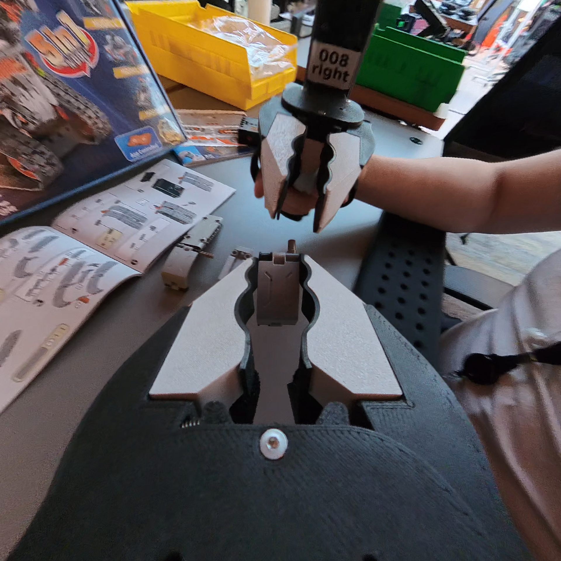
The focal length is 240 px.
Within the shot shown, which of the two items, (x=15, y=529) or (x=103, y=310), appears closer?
(x=15, y=529)

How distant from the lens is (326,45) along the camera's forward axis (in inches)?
7.20

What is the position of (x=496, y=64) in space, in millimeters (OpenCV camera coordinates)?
(3489, -3489, 3806)

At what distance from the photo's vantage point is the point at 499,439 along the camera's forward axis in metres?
0.215

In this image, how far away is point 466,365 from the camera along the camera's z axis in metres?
0.262

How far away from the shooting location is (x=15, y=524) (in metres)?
0.140

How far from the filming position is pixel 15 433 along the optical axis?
162 mm

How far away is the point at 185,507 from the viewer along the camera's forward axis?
4.2 centimetres

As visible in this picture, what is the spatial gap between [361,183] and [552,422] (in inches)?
11.41

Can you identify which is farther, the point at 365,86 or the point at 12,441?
the point at 365,86

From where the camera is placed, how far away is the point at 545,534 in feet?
0.613

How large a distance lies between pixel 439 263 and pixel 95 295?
386 millimetres

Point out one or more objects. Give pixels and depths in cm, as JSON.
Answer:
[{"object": "black perforated chair", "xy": [403, 288], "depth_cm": 27.5}, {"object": "short pin", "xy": [291, 245], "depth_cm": 14.6}, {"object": "dark table", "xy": [106, 334], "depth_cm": 20.9}, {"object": "open instruction booklet", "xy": [121, 218], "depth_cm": 27.3}, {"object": "blue toy box", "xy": [60, 91], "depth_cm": 23.7}, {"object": "green bin", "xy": [410, 66], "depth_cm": 60.2}]

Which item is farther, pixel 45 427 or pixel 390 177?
pixel 390 177

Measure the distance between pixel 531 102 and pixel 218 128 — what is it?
89.2 cm

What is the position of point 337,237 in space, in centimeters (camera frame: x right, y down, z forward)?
(8.1, -6.0, 33.2)

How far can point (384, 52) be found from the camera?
1.986 feet

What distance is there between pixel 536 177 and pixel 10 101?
559mm
